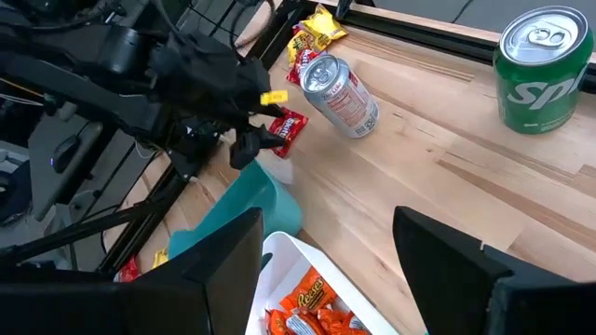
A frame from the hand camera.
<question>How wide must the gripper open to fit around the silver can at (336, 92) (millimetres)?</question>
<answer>60 millimetres</answer>
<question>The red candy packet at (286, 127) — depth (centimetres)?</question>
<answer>53 centimetres</answer>
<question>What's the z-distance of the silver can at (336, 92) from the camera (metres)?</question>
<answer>0.36 metres</answer>
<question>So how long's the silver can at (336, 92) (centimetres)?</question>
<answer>12 centimetres</answer>
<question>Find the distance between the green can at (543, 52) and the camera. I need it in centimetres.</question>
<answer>23 centimetres</answer>
